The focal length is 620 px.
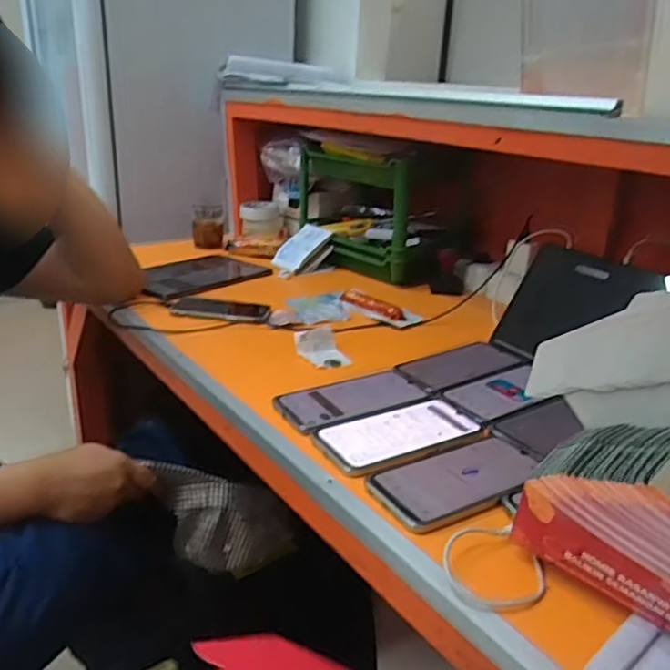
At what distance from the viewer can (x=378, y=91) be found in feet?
3.368

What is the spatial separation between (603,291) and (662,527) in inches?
18.26

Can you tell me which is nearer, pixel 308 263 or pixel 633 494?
pixel 633 494

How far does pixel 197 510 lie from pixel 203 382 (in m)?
0.173

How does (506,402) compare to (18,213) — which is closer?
(506,402)

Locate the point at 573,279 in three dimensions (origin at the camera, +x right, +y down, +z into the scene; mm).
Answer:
(313, -74, 816)

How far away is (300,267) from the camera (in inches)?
45.39

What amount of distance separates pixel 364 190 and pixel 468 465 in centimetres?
84.0

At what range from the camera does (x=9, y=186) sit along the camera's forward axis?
785 millimetres

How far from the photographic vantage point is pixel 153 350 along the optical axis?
2.749 ft

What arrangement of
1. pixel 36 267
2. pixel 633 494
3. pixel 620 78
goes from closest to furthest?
pixel 633 494 < pixel 620 78 < pixel 36 267

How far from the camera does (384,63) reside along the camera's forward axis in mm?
1447

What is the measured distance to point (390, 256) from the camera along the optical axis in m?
1.092

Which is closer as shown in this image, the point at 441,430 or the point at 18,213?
the point at 441,430

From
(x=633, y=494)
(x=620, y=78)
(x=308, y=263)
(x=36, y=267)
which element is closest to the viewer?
(x=633, y=494)

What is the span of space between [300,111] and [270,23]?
0.479m

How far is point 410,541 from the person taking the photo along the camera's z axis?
1.593 ft

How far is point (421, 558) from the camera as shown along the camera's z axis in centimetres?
46.6

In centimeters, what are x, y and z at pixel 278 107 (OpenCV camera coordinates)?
(-10.8, -43.0, 117.3)

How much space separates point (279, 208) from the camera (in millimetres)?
1365

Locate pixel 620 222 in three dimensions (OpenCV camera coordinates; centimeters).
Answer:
(48.0, -18.9, 104.3)

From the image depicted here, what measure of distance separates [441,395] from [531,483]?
0.266 metres

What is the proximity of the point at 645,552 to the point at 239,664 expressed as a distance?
0.827 ft
